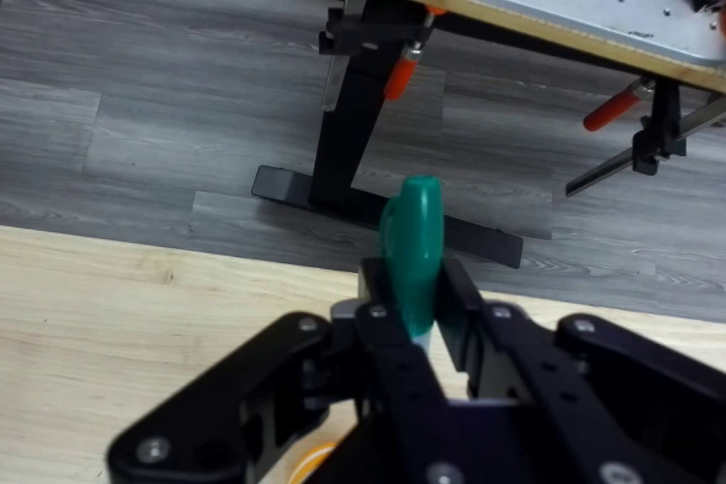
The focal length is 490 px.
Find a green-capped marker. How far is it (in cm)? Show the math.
Location: (411, 222)
Endpoints: (386, 262), (441, 262)
Apparent size = 441 - 386 = 55 px
True size ~ 1.8 cm
Distance = focal length * true size / apparent size = 490 * 1.8 / 55 = 16.0 cm
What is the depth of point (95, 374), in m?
0.310
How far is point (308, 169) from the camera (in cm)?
128.5
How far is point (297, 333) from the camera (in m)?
0.115
